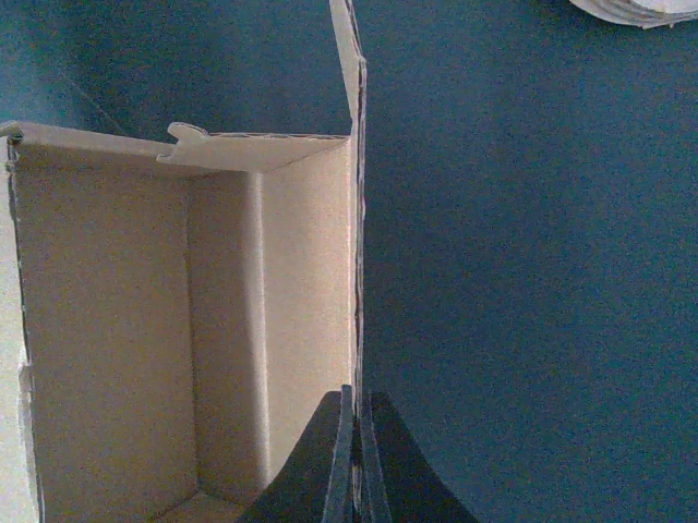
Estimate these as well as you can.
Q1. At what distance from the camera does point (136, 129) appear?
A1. 22.5cm.

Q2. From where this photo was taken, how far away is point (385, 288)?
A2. 22.4cm.

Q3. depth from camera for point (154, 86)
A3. 22.2cm.

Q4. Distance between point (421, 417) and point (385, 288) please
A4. 7.3cm.

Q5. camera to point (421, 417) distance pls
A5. 22.9cm.

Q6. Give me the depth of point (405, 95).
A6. 21.5cm.

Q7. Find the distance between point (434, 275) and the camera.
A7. 22.2cm.

